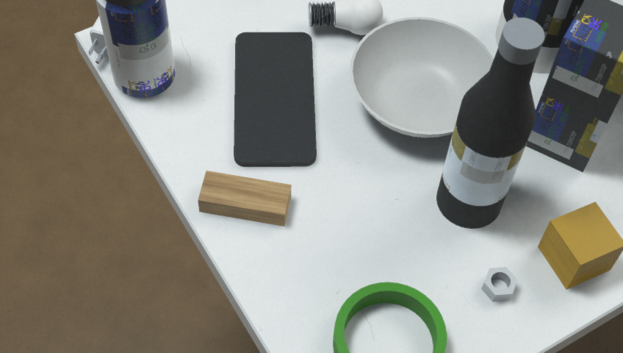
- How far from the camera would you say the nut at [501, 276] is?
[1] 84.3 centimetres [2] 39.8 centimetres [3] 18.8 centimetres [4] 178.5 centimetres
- [1]
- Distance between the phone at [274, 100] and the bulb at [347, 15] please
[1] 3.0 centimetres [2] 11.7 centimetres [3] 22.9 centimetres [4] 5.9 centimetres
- [2]
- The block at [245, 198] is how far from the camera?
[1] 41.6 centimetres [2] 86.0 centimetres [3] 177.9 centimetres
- [2]
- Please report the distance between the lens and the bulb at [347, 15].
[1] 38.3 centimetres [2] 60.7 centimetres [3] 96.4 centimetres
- [3]
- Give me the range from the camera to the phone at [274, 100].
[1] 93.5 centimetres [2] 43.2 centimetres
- [1]
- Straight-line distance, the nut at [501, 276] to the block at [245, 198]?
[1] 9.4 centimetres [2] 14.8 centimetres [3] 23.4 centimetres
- [3]
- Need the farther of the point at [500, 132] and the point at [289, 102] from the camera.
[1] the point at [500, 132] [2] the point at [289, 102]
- [2]
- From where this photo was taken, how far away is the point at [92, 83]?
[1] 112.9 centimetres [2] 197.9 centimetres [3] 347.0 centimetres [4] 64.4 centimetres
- [2]
